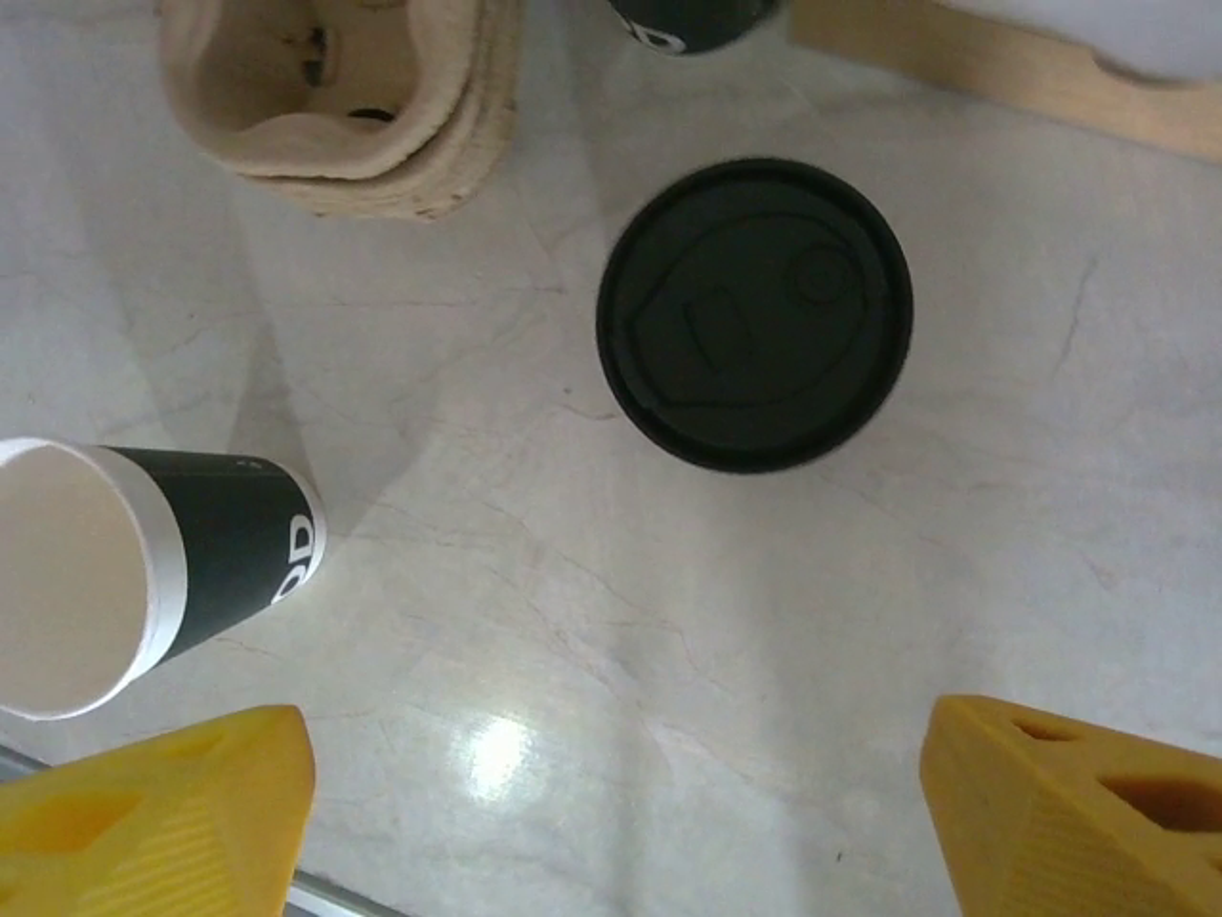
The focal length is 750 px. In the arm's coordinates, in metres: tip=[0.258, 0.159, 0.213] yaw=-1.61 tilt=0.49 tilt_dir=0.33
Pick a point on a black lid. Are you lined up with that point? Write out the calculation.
Black lid: pixel (757, 291)
Going straight down, the gripper lands at: (710, 546)
Offset right in the picture: about 0.019 m
Offset up in the picture: about 0.079 m
Picture right, in the arm's axes = (cos(yaw), sin(yaw)) = (cos(-1.61), sin(-1.61)) = (-0.039, -0.999)
Picture up, in the arm's axes = (-sin(yaw), cos(yaw)) = (0.999, -0.039)
Move = offset right * picture right + offset up * picture up = 0.019 * (-0.039, -0.999) + 0.079 * (0.999, -0.039) = (0.078, -0.022) m
Target = tip + move = (0.258, 0.159) + (0.078, -0.022) = (0.336, 0.137) m
Distance to move = sqrt(0.078^2 + (-0.022)^2) = 0.081 m
Lined up (within 0.02 m)? 0.081 >= 0.02, so no
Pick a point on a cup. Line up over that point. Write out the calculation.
Cup: pixel (138, 553)
Going straight down, the gripper lands at: (710, 546)
Offset right in the picture: about -0.162 m
Offset up in the picture: about 0.009 m
Picture right, in the arm's axes = (cos(yaw), sin(yaw)) = (cos(-1.61), sin(-1.61)) = (-0.039, -0.999)
Picture up, in the arm's axes = (-sin(yaw), cos(yaw)) = (0.999, -0.039)
Move = offset right * picture right + offset up * picture up = -0.162 * (-0.039, -0.999) + 0.009 * (0.999, -0.039) = (0.015, 0.161) m
Target = tip + move = (0.258, 0.159) + (0.015, 0.161) = (0.273, 0.320) m
Distance to move = sqrt(0.015^2 + 0.161^2) = 0.162 m
Lined up before moving (within 0.02 m)? 0.162 >= 0.02, so no
